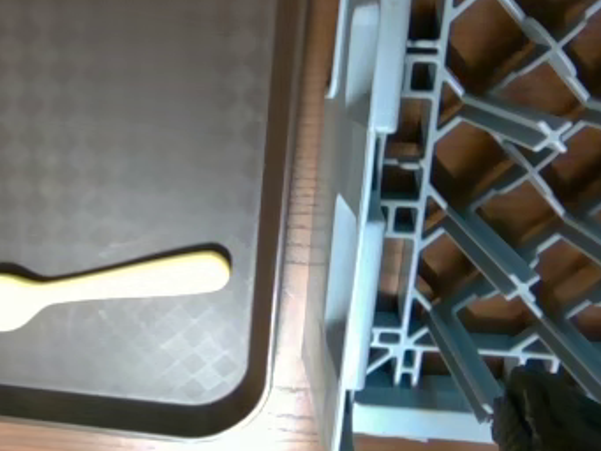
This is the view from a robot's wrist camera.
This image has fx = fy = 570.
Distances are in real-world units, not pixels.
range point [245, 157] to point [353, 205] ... 9.4 cm.
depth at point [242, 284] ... 30.8 cm.
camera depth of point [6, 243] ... 29.4 cm.
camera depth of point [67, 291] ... 30.1 cm.
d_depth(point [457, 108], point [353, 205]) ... 6.6 cm.
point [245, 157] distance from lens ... 28.5 cm.
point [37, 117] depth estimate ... 27.3 cm.
